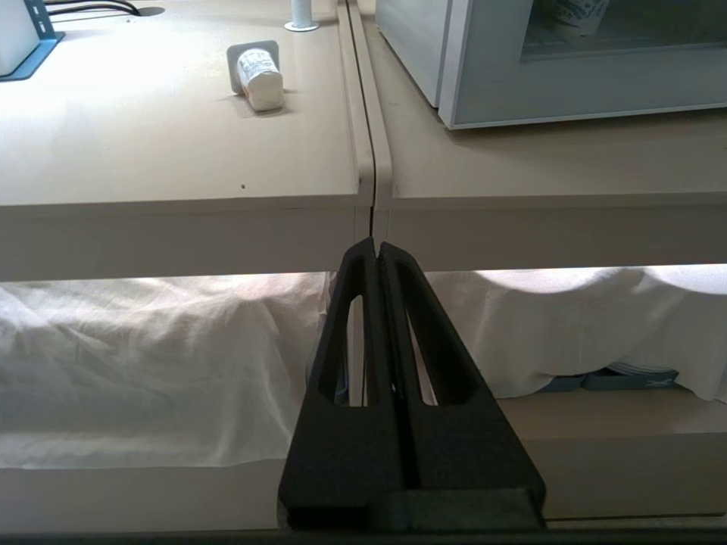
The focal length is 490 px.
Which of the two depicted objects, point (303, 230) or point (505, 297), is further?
point (505, 297)

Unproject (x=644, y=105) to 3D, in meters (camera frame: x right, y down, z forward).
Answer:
(0.302, -0.180, 0.553)

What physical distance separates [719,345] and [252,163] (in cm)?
73.8

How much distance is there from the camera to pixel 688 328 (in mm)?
772

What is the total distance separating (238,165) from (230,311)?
1.001 ft

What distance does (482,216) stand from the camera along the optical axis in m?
0.479

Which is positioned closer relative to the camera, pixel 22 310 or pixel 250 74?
pixel 250 74

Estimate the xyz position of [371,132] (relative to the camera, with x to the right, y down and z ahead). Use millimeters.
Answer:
(6, -138, 492)

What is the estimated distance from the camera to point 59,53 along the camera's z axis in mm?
708

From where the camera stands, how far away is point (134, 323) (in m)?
0.741

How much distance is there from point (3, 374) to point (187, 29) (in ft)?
2.075

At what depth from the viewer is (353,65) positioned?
0.648 meters

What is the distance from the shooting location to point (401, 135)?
0.542 meters

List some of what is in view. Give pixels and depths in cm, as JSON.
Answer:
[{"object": "cup", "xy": [260, 77], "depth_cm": 54.4}]

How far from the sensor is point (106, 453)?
2.545 ft

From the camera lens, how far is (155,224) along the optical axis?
1.492 ft

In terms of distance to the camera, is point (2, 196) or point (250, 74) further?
point (250, 74)

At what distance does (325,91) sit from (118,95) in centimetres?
25.7
